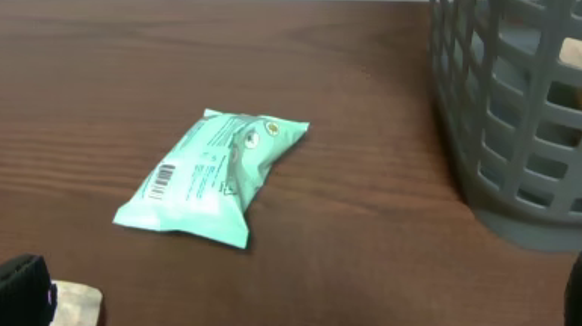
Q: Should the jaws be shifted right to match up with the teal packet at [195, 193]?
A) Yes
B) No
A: B)
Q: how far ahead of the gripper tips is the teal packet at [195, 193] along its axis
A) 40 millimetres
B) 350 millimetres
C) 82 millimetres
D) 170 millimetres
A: D)
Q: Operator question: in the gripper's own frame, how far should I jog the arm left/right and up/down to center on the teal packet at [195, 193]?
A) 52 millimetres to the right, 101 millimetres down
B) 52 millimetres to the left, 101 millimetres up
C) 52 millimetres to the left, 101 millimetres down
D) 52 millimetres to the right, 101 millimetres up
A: C)
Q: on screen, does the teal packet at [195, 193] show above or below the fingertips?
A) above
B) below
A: A)
